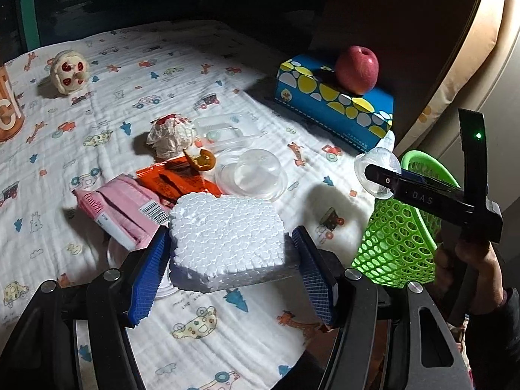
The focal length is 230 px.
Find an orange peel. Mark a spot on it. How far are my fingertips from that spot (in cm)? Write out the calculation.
Where the fingertips would meet: at (229, 231), depth ~ 13.1 cm
Orange peel: at (202, 160), depth ~ 26.4 cm
Ahead = object depth - fingertip depth = 26.4 - 13.1 = 13.3 cm
Right of the fingertips ~ -3.1 cm
Down from the fingertips ~ -4.7 cm
Total distance = sqrt(ahead**2 + right**2 + down**2) = sqrt(13.3**2 + (-3.1)**2 + (-4.7)**2) = 14.4 cm
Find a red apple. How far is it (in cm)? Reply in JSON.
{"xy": [357, 69], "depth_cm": 30.4}
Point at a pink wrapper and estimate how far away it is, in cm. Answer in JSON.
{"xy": [125, 209], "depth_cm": 20.6}
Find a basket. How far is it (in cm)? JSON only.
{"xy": [404, 227], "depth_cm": 27.4}
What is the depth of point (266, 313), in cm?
19.7
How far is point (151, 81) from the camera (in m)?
0.416
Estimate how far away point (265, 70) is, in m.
0.517
